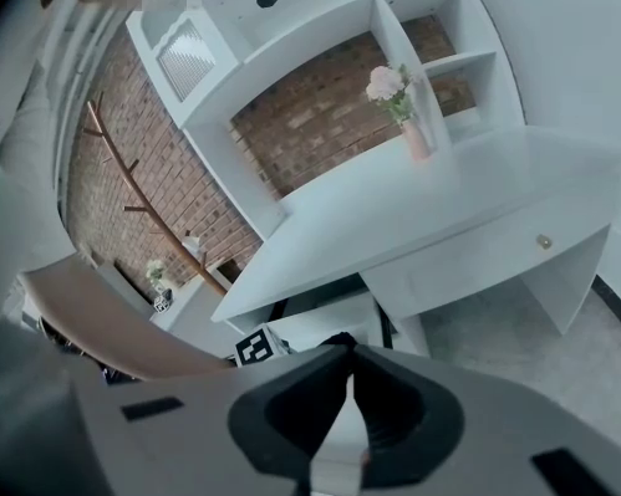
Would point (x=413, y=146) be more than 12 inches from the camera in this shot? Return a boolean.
true
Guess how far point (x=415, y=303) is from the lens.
29.9 centimeters
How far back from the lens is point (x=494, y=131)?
36.0 centimeters
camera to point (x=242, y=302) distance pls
41.5 centimeters
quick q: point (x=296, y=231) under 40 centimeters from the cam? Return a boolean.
false
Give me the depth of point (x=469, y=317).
67.6 centimeters
